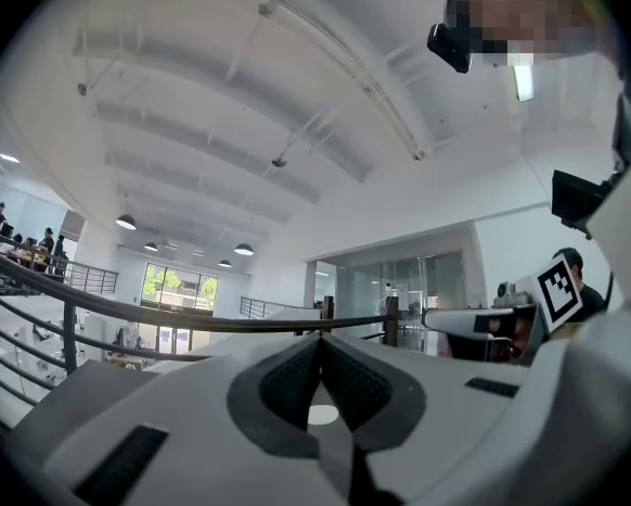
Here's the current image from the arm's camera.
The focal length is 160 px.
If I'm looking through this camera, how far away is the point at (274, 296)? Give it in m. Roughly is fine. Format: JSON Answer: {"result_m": 5.20}
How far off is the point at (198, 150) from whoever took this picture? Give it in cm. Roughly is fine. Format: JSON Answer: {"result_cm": 241}
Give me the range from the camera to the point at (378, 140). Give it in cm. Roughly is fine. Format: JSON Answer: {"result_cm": 226}
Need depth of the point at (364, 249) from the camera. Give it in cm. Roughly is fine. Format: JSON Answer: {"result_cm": 289}
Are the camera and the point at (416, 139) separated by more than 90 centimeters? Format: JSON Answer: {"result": true}
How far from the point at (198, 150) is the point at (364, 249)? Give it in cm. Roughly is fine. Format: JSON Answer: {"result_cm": 367}
